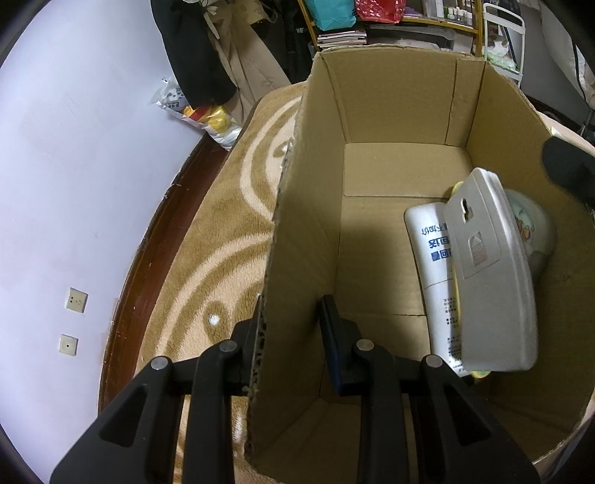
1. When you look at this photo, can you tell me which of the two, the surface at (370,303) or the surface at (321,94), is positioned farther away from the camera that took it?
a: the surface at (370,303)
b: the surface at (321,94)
a
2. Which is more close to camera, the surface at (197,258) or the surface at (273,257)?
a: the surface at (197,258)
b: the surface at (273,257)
b
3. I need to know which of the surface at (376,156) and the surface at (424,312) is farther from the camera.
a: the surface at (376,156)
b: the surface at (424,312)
a
